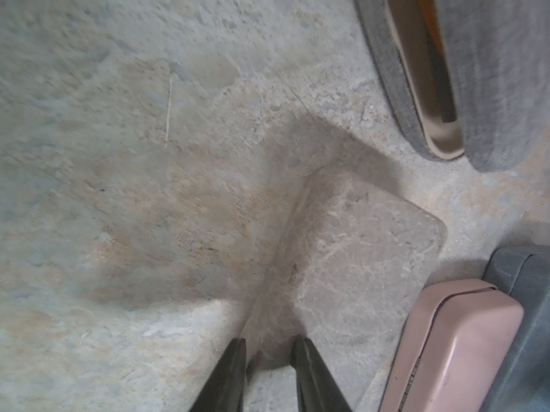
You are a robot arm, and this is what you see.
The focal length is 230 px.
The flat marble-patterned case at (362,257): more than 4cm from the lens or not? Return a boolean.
True
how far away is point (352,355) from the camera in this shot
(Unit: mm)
Estimated at 100mm.
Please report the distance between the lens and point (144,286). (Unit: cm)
I'd estimate 9.6cm.
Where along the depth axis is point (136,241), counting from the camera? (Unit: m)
Roughly 0.090m.
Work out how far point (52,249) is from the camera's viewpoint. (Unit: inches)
Depth: 3.2in.
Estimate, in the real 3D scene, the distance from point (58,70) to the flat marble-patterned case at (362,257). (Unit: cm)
approx 11.8cm
